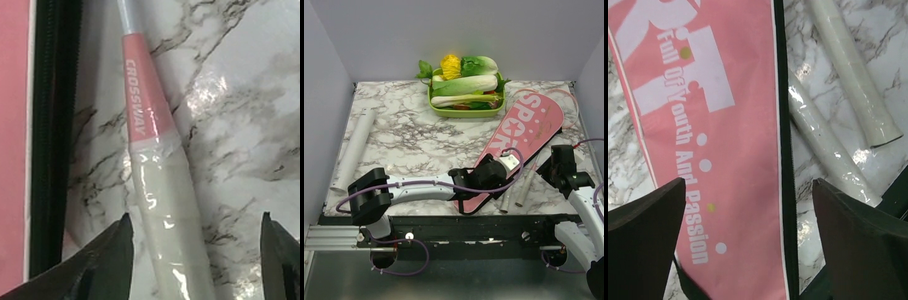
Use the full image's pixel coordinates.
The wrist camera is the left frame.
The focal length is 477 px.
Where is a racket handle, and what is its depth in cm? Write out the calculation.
Pixel: (176, 288)
Edge pixels: (151, 253), (204, 241)
Span in pixels = sqrt((204 - 151)^2 + (253 - 241)^2) = 54 px
True span ≈ 2.5 cm
Depth = focal length * true span / span in pixels = 477 * 2.5 / 54 = 22.1 cm
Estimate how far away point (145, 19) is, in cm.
21.4
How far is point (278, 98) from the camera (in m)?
0.206
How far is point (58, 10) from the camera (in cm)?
19.8
